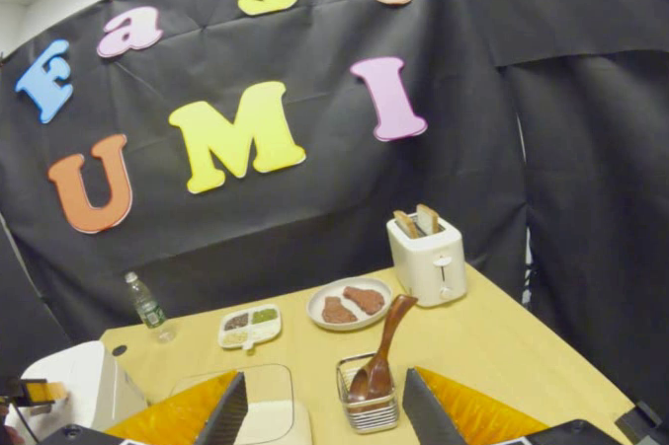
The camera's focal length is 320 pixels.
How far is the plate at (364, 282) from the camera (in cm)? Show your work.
Actual span ~ 20.5 cm
Edge pixels: (310, 317), (390, 290)
Span in pixels = sqrt((390 - 310)**2 + (317 - 290)**2) = 84 px
Distance from the camera = focal length * actual span / span in pixels = 320 * 20.5 / 84 = 78.1 cm
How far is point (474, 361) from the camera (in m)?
0.470
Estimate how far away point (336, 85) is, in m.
0.842
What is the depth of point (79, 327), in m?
0.905
